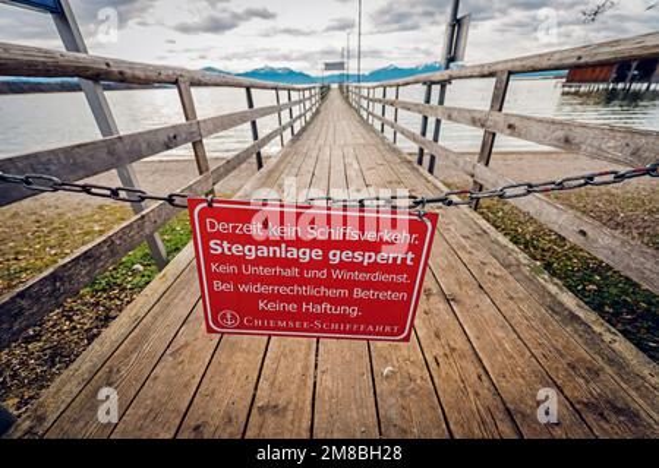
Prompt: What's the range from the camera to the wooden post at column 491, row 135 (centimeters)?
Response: approx. 289.5 centimeters

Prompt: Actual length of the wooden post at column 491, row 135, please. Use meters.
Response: approx. 1.050 meters

